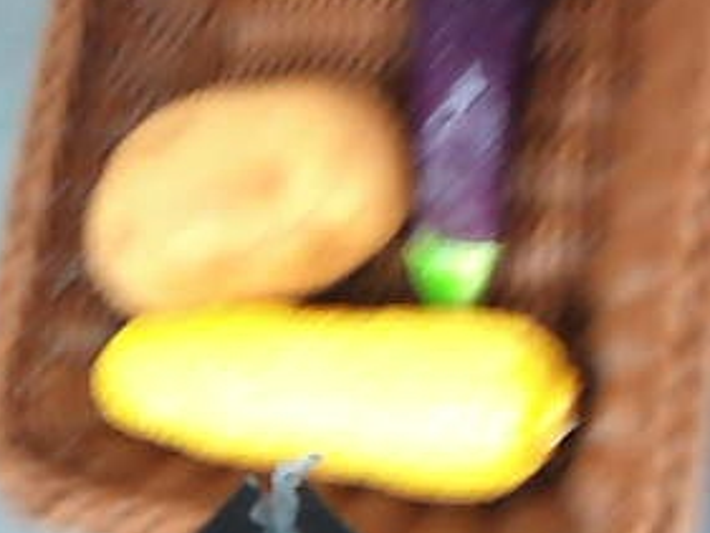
Point (296, 44) lies at roughly 0.368 metres from the camera.
Point (673, 461) lies at roughly 0.260 metres from the camera.
Point (577, 362) lies at roughly 0.324 metres from the camera.
Point (208, 347) lies at roughly 0.311 metres from the camera.
Point (516, 54) lies at roughly 0.311 metres from the camera.
Point (77, 258) lies at roughly 0.335 metres from the camera.
